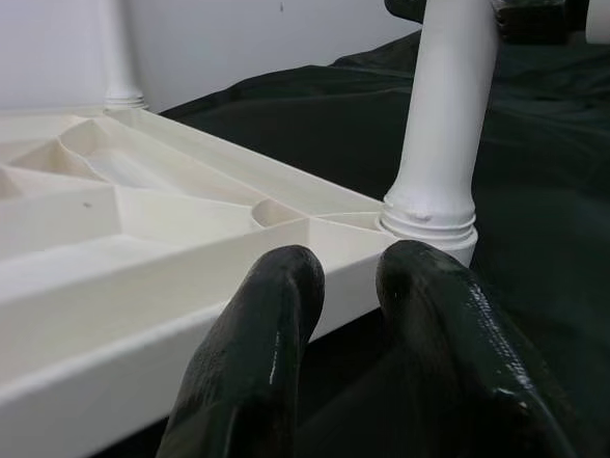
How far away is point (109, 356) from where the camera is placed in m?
0.127

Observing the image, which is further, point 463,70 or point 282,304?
point 463,70

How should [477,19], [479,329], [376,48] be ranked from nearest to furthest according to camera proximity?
[479,329]
[477,19]
[376,48]

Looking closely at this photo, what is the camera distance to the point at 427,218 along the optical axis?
228mm

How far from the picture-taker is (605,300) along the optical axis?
221mm

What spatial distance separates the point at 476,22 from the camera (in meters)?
0.193

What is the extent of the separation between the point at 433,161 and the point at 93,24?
52.4cm

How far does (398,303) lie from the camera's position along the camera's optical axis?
85 mm

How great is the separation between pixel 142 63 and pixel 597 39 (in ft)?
1.893

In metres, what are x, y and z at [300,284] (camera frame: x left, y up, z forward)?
(0.001, -0.011, 0.082)

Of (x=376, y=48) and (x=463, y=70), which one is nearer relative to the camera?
(x=463, y=70)

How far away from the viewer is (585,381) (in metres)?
0.182

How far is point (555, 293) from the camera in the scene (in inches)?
9.07

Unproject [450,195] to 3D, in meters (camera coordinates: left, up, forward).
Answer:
(-0.077, 0.018, 0.224)

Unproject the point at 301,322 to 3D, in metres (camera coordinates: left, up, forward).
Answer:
(0.001, -0.017, 0.077)

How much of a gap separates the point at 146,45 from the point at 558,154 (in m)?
0.537

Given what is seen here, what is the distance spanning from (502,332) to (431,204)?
0.172 m

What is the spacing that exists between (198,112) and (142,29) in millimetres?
130

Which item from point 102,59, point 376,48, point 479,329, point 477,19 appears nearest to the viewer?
point 479,329

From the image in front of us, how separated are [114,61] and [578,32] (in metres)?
0.564

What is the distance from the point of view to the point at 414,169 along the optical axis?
0.742 feet

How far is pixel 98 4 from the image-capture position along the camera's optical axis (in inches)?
21.55

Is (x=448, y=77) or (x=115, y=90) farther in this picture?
(x=115, y=90)
